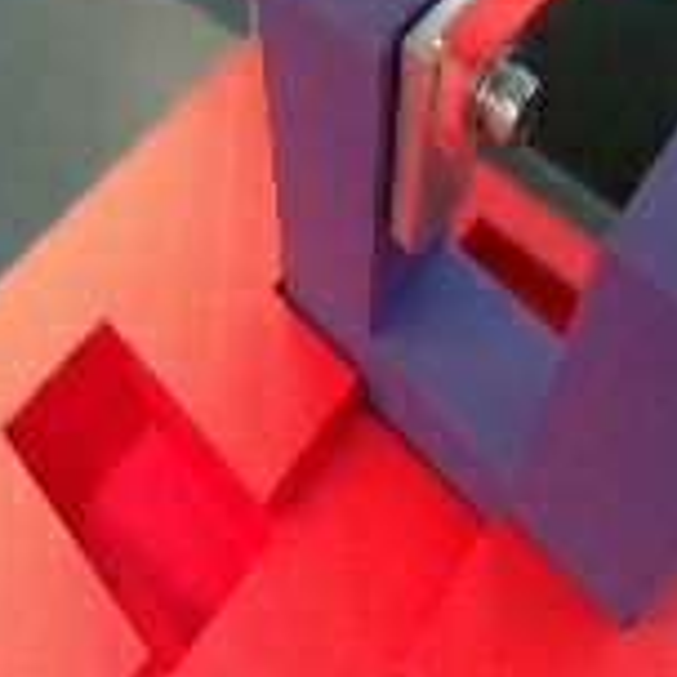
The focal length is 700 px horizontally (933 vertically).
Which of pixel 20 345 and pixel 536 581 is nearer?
pixel 536 581

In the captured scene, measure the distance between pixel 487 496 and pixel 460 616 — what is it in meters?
0.022

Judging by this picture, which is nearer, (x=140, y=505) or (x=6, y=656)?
(x=6, y=656)

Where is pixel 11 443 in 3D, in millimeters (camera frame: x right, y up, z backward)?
(-85, -20, -179)

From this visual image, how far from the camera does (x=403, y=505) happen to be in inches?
6.72

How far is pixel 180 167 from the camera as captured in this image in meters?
0.209

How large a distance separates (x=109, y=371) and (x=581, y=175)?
0.178 metres

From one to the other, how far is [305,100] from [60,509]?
0.125 m

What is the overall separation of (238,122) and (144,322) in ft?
0.197

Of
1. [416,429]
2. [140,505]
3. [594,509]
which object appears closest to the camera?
[594,509]

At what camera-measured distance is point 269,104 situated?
0.486 feet

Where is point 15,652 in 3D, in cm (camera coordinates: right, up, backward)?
(-7.0, -5.1, -15.2)

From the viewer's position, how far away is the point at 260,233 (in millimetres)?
197

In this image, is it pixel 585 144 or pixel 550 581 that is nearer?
pixel 550 581

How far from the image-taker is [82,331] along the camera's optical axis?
0.186 meters

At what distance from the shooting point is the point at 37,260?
19.8 cm

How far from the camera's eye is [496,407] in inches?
6.39

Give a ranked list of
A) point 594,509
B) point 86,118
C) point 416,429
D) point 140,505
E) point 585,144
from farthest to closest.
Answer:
point 86,118 > point 585,144 > point 140,505 > point 416,429 > point 594,509

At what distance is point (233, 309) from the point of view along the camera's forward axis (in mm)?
186

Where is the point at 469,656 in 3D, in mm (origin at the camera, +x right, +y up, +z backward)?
(27, -49, -146)

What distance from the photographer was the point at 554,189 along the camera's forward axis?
0.263 metres

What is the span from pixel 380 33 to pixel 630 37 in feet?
0.507

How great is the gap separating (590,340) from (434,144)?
38 mm
